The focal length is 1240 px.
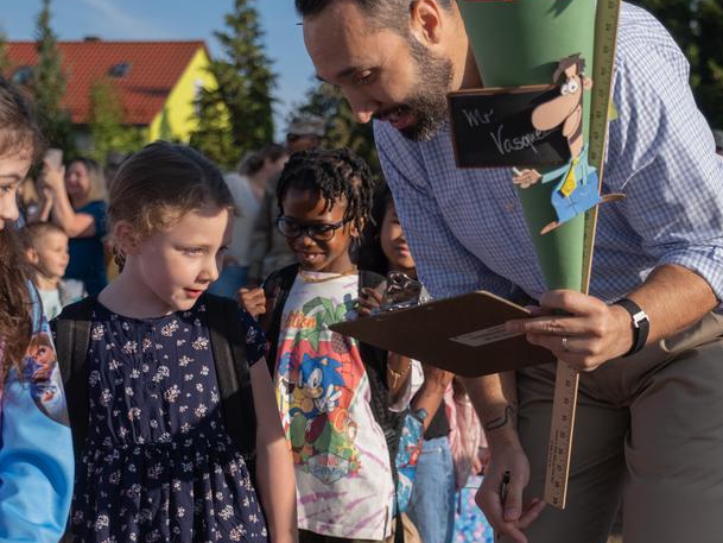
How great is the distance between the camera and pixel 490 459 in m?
3.18

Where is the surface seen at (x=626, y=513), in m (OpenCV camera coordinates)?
(0.63, 0.58, 2.96)

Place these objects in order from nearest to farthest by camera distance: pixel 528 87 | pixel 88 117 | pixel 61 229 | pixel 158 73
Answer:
1. pixel 528 87
2. pixel 61 229
3. pixel 88 117
4. pixel 158 73

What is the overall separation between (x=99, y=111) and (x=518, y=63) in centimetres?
3392

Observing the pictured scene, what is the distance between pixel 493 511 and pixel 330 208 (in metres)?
1.49

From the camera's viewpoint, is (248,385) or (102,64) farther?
(102,64)

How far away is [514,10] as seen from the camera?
2324mm

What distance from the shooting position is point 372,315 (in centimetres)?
265

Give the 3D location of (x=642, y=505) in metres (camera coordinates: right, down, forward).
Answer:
(0.65, 0.54, 2.87)

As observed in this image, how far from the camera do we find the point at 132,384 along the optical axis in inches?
123

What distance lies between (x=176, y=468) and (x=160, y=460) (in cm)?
4

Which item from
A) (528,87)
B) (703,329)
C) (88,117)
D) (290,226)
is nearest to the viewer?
(528,87)

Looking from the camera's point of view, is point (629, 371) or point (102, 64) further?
point (102, 64)

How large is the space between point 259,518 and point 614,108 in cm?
137

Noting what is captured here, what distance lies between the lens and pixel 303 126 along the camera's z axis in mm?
8011

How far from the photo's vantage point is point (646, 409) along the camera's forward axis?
2908 mm

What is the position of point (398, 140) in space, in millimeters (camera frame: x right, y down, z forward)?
(94, -334, 3174)

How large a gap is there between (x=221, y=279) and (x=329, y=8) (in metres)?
4.68

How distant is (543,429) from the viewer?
314 cm

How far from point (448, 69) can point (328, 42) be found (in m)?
0.29

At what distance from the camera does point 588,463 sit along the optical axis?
310cm

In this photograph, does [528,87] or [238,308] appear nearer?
[528,87]

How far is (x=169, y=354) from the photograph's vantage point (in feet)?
10.4
